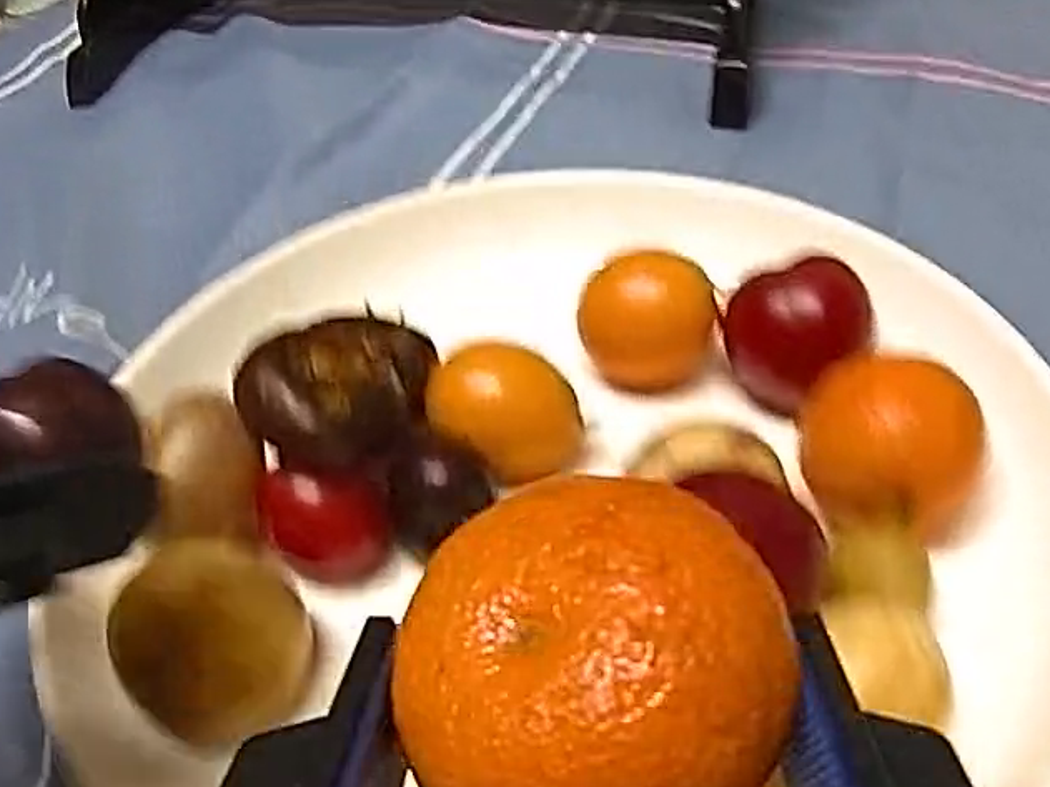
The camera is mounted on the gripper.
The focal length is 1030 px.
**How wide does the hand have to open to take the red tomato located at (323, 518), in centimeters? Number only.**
3.1

